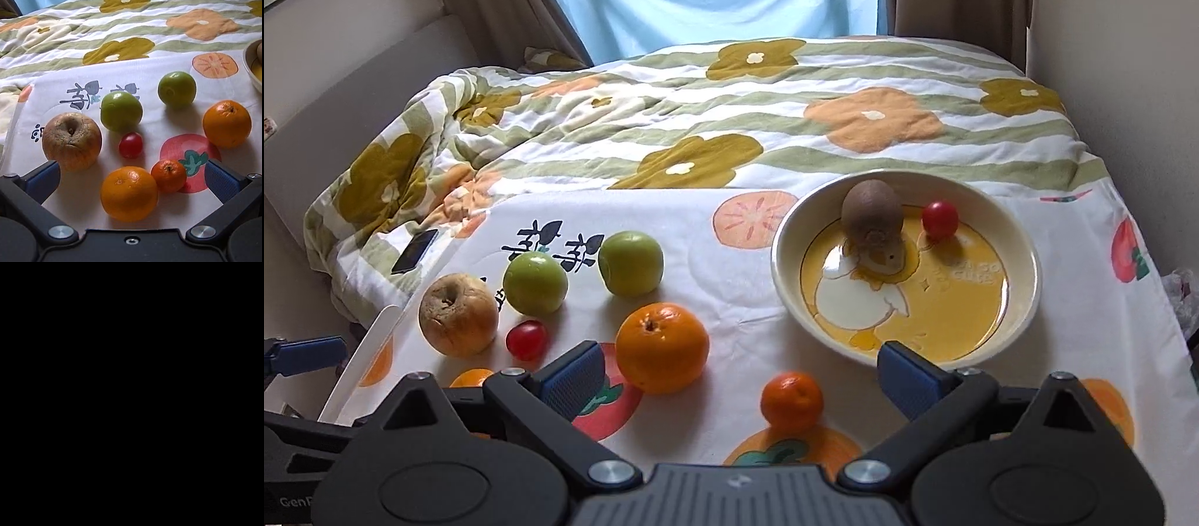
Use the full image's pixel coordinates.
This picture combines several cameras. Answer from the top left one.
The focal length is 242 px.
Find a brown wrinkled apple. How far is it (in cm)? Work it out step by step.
Location: (72, 141)
Endpoints: (41, 142), (102, 142)
Size in the image = 102 - 41 = 61 px
Physical size ~ 6.8 cm
Distance = focal length * physical size / size in the image = 242 * 6.8 / 61 = 27.0 cm
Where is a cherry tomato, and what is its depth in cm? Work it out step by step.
Location: (131, 144)
Endpoints: (131, 132), (131, 159)
Size in the image = 159 - 132 = 27 px
Physical size ~ 3.3 cm
Distance = focal length * physical size / size in the image = 242 * 3.3 / 27 = 29.6 cm
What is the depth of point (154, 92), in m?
0.373
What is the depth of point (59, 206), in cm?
25.2
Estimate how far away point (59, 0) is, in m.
1.507
